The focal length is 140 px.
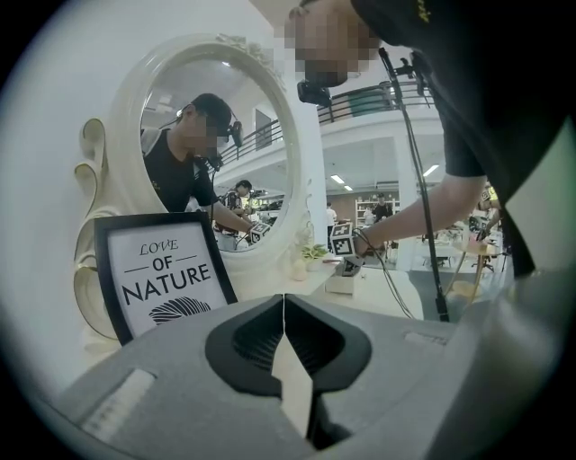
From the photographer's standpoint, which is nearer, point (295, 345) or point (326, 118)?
point (295, 345)

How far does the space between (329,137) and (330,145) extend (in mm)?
160

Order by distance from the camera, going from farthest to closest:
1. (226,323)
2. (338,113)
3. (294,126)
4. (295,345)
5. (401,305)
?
(338,113), (294,126), (401,305), (295,345), (226,323)

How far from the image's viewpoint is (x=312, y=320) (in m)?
0.07

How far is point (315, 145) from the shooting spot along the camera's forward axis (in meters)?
0.70

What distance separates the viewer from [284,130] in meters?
0.45

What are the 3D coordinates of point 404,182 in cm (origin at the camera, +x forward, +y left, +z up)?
(178.1, -196.8, 76.3)

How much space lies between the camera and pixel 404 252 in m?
1.99

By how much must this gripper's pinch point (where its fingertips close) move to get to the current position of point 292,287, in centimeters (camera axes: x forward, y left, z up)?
(22.3, -0.7, -9.8)

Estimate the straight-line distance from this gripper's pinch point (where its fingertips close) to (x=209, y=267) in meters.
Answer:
0.13

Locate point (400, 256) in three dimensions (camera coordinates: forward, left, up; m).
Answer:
(2.049, -2.092, -0.518)

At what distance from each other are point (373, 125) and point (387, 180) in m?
2.27

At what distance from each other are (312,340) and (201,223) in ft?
0.65

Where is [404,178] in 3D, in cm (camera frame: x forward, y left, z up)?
(177.1, -197.2, 84.0)

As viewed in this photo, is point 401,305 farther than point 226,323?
Yes

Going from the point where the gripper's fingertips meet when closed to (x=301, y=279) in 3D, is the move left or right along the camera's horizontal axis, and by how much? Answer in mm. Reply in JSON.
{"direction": "right", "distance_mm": 33}

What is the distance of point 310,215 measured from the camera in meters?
0.55

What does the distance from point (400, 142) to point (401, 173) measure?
23.22 inches

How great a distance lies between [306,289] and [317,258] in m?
0.11

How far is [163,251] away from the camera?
0.13 metres

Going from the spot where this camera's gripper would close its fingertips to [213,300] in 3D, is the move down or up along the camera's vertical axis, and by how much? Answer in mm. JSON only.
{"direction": "down", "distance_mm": 42}

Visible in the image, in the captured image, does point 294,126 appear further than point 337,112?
No

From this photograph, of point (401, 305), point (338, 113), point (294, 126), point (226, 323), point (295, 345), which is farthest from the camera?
point (338, 113)

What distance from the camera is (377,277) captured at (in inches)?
19.50

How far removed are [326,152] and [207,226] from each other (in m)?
3.24

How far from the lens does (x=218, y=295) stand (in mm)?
161

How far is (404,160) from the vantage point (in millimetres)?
1724
